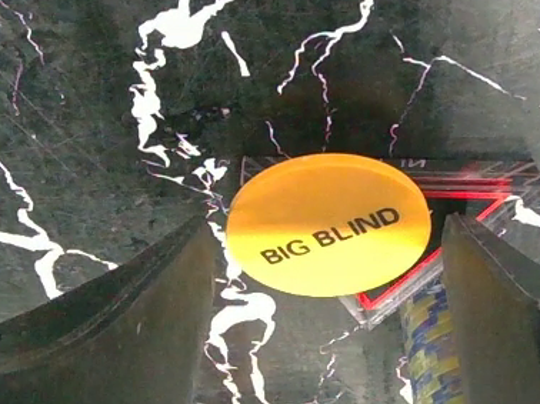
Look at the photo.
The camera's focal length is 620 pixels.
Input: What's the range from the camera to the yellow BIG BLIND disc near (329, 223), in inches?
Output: Approximately 5.6 inches.
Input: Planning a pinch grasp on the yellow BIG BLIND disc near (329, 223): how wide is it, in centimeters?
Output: Approximately 4.7 centimeters.
